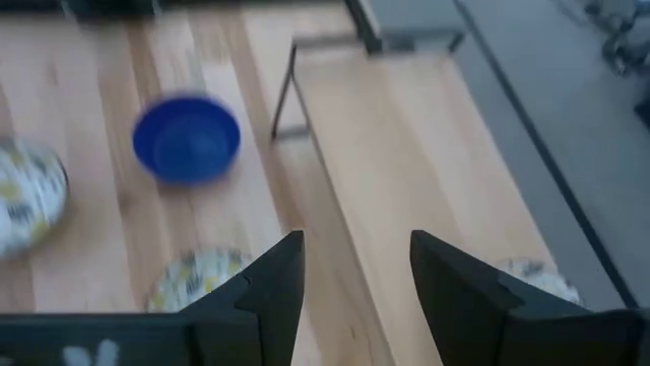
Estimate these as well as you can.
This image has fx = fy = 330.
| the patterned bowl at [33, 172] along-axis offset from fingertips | 23.6 cm |
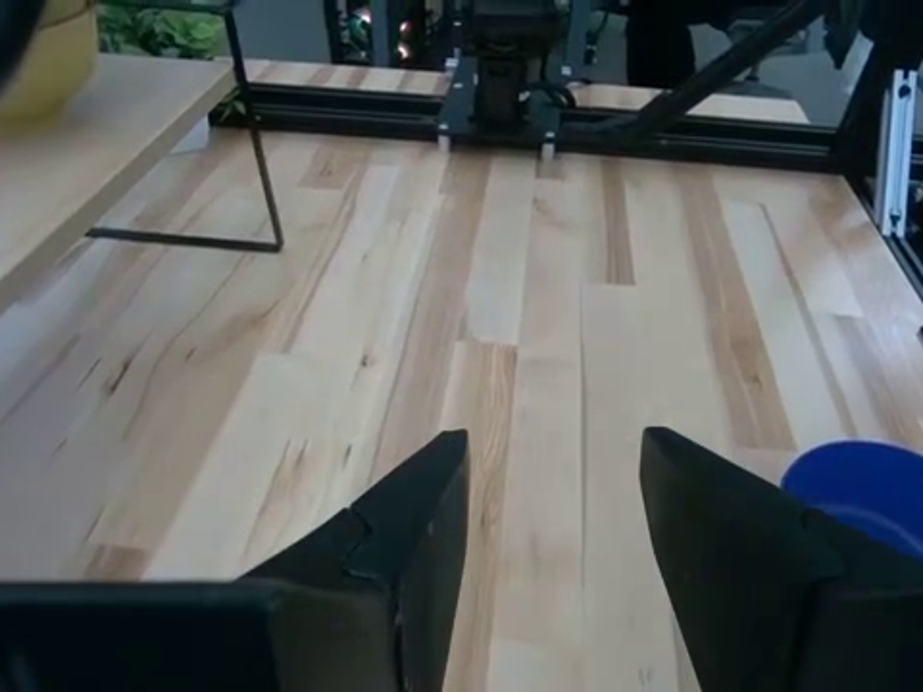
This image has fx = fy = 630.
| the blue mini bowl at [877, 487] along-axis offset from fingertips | 20.2 cm |
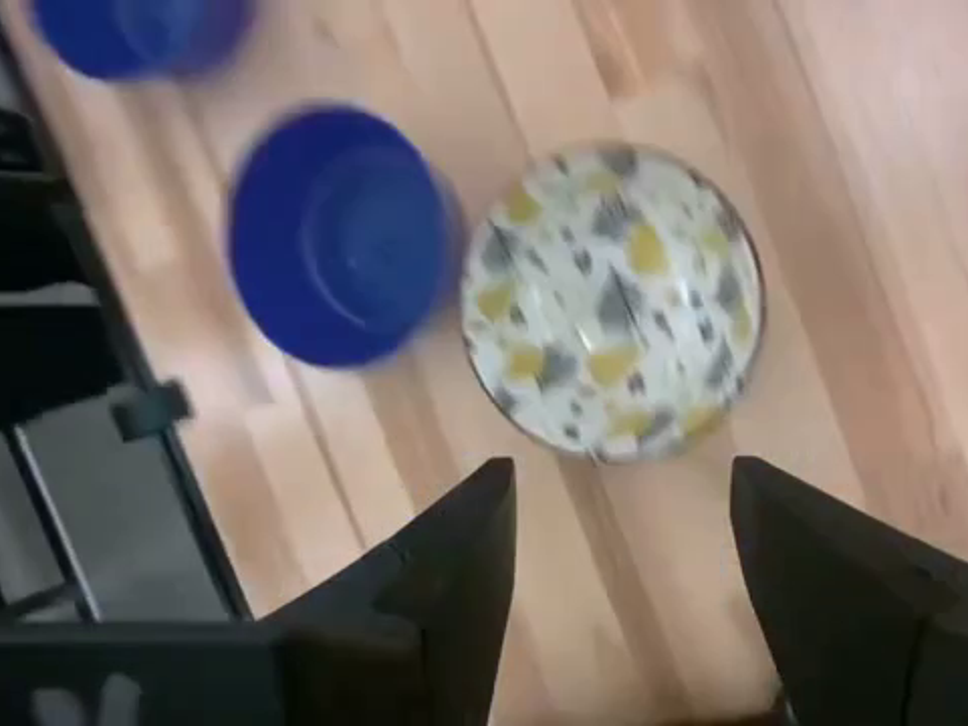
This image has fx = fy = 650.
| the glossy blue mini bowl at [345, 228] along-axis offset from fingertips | 24.6 cm |
